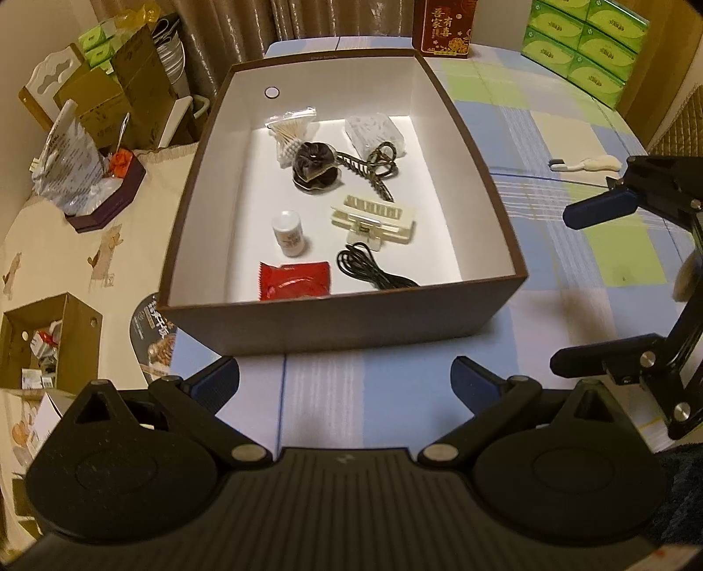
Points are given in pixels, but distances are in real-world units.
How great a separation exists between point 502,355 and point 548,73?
678 mm

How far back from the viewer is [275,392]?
27.7cm

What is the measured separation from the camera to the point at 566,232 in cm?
34.2

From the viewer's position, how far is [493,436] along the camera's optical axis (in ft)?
0.214

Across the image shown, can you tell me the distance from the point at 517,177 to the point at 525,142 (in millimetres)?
92

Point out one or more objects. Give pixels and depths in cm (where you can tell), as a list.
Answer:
- red packet (295, 280): 30.0 cm
- small white bottle (288, 232): 29.9 cm
- patterned hair clip (378, 165): 36.5 cm
- red gift box (442, 26): 47.4 cm
- dark scrunchie (313, 165): 34.8 cm
- black cable (373, 269)

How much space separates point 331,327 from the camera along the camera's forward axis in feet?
0.764

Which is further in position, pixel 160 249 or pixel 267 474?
pixel 160 249

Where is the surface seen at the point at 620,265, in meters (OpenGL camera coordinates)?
(0.358, 0.019, -0.316)

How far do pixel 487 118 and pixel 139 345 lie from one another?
71.3 centimetres

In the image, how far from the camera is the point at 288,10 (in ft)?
3.599

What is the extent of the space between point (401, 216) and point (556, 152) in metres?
0.318

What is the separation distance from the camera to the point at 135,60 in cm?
76.6

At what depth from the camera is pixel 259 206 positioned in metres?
0.373

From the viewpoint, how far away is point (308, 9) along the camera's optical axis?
1117mm

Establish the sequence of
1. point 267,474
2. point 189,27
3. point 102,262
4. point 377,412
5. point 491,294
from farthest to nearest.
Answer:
point 189,27 > point 102,262 > point 377,412 > point 491,294 > point 267,474

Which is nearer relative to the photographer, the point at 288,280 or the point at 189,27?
the point at 288,280

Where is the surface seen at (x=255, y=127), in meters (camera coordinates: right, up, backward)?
(-0.134, 0.225, -0.435)
